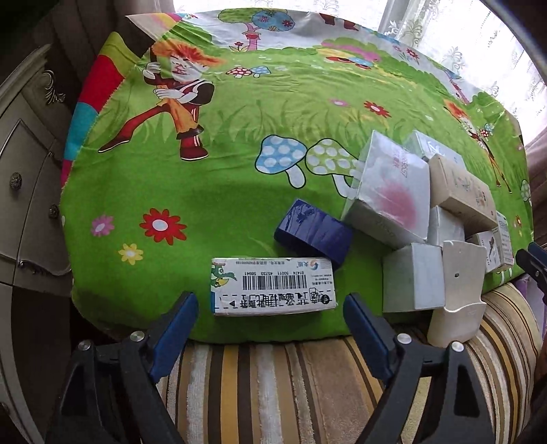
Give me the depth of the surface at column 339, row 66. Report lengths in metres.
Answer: 0.265
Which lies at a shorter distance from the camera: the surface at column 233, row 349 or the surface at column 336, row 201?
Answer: surface at column 233, row 349
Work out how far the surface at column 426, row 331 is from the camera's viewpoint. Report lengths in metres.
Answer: 0.128
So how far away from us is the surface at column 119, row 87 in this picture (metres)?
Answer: 0.156
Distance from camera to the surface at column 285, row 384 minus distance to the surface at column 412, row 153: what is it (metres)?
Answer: -0.048
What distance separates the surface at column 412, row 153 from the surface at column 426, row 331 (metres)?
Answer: 0.159
